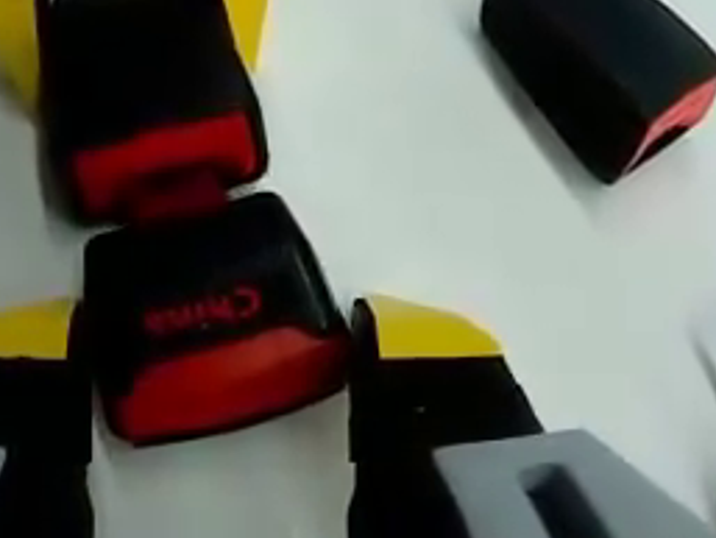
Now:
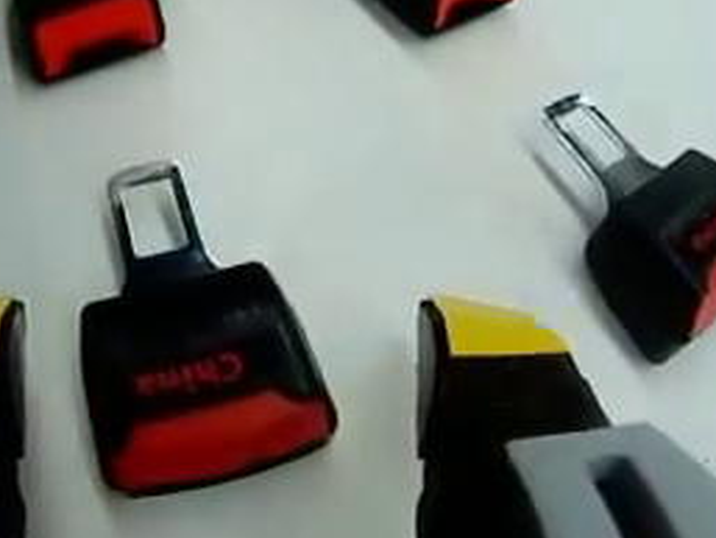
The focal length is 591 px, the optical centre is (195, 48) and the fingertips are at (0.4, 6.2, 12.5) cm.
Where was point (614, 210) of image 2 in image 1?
out of view
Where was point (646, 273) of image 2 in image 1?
out of view
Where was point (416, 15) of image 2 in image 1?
[597, 154]
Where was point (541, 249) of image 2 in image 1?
[685, 463]
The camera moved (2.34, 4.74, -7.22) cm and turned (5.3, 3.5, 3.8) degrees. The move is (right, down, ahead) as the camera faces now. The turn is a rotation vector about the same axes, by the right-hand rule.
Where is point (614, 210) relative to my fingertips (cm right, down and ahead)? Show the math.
Same point in image 1: out of view, so can't triangulate
Depth by eye: about 13.1 cm
Right of the camera: about 11.8 cm
Down from the camera: about 4.6 cm
Offset = (right, down, depth) - fingertips = (11.8, 4.6, 13.1) - (0.4, 6.2, 12.5) = (11.4, -1.6, 0.6) cm
Is that point where the fingertips would close? no
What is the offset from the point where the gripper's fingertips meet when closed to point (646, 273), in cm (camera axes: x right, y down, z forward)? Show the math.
Same point in image 1: out of view, so can't triangulate
Depth by eye: about 11.1 cm
Right of the camera: about 11.7 cm
Down from the camera: about 5.8 cm
Offset = (right, down, depth) - fingertips = (11.7, 5.8, 11.1) - (0.4, 6.2, 12.5) = (11.3, -0.4, -1.4) cm
Is that point where the fingertips would close? no
